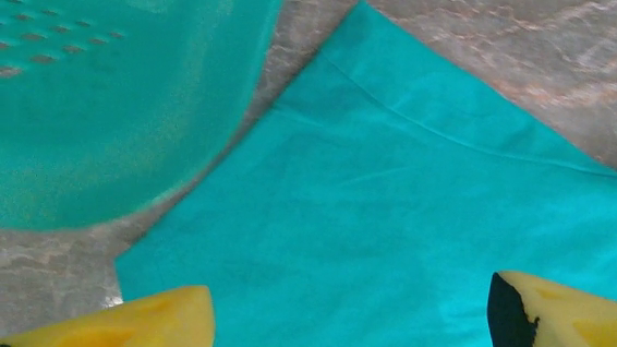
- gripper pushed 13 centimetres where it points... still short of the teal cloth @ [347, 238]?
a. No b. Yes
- a
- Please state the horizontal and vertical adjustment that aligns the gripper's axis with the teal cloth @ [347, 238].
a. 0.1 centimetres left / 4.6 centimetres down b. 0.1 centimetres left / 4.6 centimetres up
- a
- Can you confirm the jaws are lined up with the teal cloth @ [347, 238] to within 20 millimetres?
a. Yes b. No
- b
